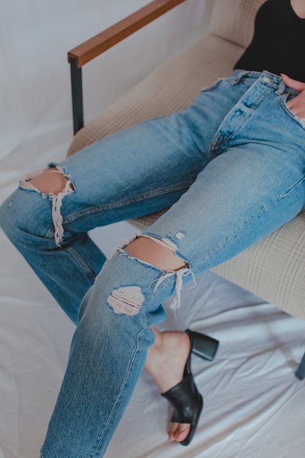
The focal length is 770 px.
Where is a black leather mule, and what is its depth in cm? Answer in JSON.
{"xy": [188, 386], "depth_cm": 153.5}
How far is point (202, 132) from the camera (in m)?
1.54
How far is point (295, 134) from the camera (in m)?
1.43
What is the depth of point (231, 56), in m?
1.93
